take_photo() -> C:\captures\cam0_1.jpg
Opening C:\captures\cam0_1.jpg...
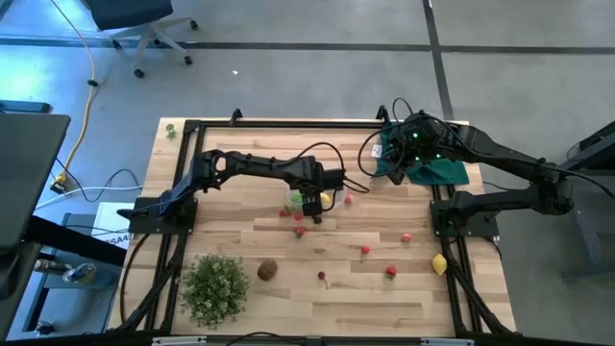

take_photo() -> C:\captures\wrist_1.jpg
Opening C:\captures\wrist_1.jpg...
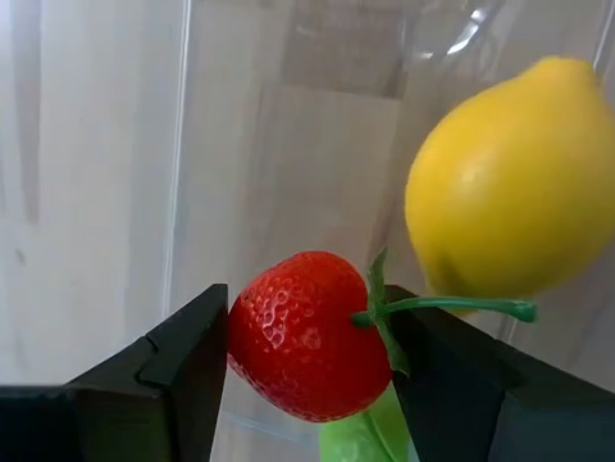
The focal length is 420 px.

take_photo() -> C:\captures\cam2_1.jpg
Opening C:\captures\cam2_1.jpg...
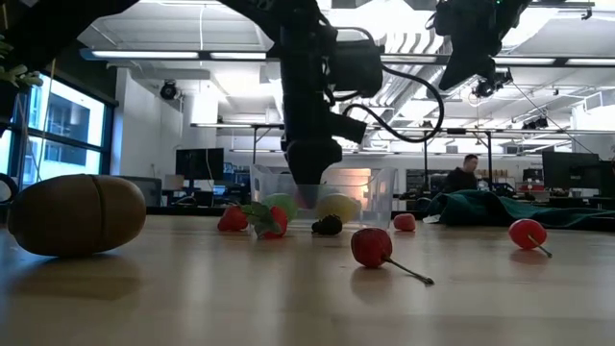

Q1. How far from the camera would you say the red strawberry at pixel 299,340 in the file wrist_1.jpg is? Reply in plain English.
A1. Maybe 9 centimetres.

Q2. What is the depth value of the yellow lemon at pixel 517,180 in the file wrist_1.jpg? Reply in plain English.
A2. The camera is 8 centimetres from the yellow lemon at pixel 517,180 in the file wrist_1.jpg.

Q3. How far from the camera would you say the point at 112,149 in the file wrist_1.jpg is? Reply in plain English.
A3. Around 15 centimetres.

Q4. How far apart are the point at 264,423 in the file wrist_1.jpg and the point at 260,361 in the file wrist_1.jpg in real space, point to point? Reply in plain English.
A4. Close to 9 centimetres.

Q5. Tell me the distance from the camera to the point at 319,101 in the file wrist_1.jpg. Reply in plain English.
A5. The depth is 13 centimetres.

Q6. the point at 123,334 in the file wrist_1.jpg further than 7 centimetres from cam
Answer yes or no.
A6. yes

